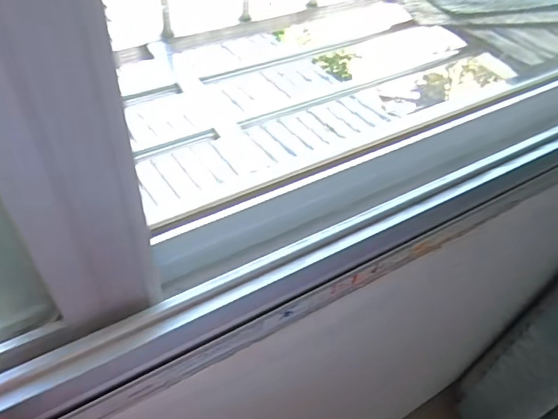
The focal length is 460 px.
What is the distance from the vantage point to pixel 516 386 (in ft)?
3.24

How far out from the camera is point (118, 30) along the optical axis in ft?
1.92

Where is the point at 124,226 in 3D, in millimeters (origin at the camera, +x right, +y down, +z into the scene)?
(-73, 9, 215)

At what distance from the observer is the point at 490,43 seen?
0.62 metres

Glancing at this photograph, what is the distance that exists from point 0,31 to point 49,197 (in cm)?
6.6

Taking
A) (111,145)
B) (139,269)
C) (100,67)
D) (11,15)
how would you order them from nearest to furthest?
(11,15)
(100,67)
(111,145)
(139,269)

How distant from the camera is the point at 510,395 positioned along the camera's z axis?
1.02 metres

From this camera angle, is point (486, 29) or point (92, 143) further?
point (486, 29)

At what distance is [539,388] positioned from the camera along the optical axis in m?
0.93

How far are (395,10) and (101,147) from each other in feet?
2.02

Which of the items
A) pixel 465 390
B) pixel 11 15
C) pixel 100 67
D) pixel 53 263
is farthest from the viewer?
pixel 465 390

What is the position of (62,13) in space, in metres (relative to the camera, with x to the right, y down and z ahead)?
(-0.065, -0.058, 0.142)

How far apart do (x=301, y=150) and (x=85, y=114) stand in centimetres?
34.7

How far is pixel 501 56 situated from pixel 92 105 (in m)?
0.58

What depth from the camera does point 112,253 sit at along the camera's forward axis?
0.22 m

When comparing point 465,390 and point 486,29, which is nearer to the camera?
point 486,29

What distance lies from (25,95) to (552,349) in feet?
3.40

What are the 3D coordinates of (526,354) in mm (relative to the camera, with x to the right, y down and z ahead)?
(510, 305, 949)

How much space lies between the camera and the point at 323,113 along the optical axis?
0.56 metres

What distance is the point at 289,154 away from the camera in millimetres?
496

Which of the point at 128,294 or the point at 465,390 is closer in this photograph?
the point at 128,294

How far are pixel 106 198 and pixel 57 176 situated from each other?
2.4 cm

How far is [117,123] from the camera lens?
178 millimetres
